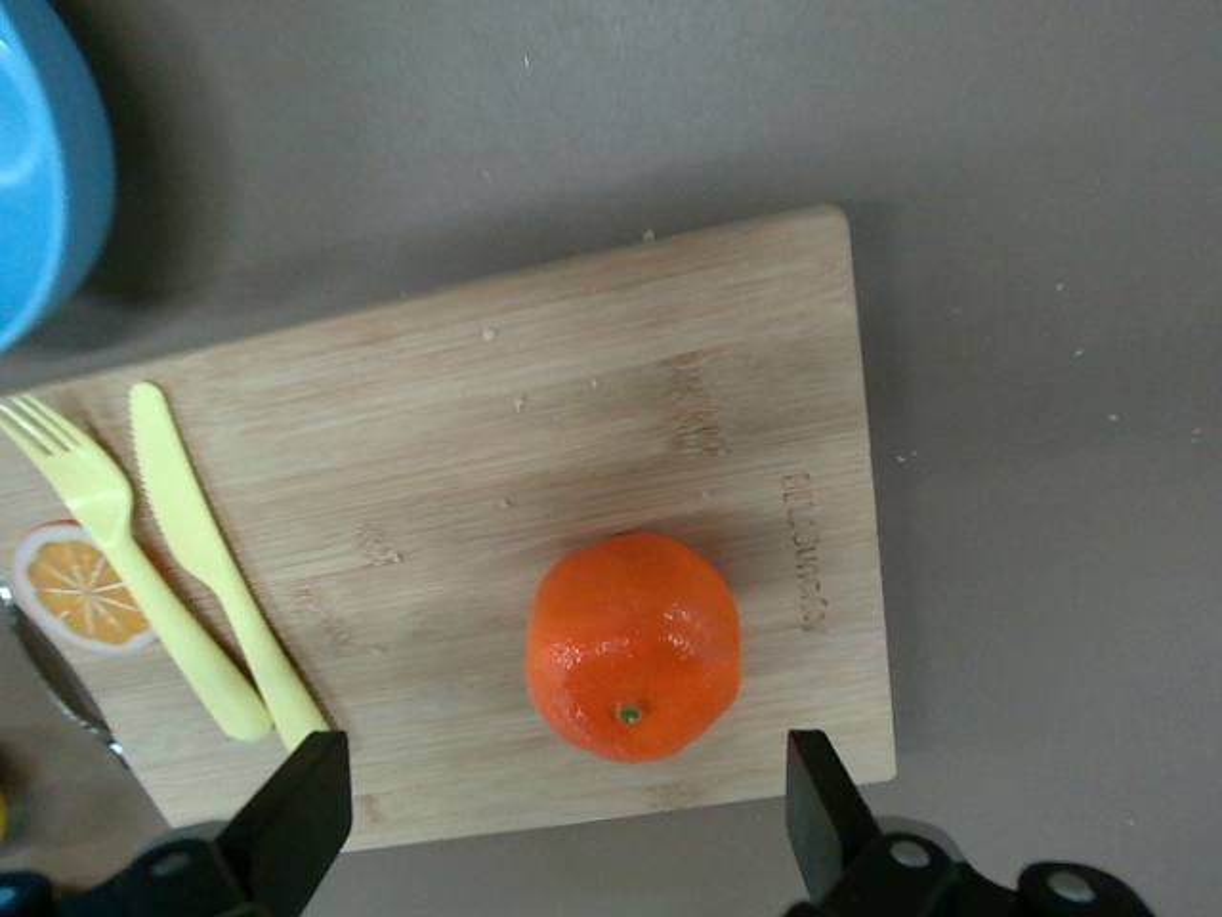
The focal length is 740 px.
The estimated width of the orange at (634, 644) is 2.6in.
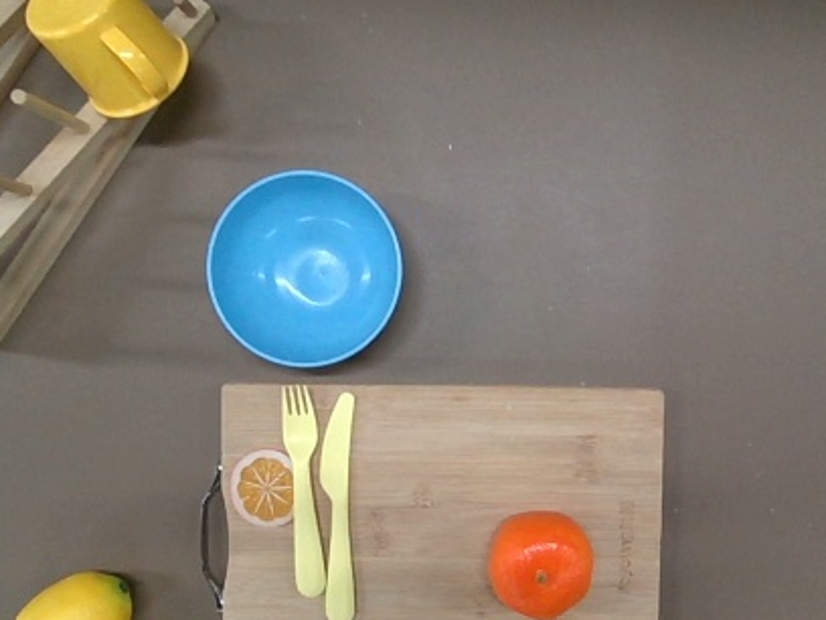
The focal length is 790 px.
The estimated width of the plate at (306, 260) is 5.3in.
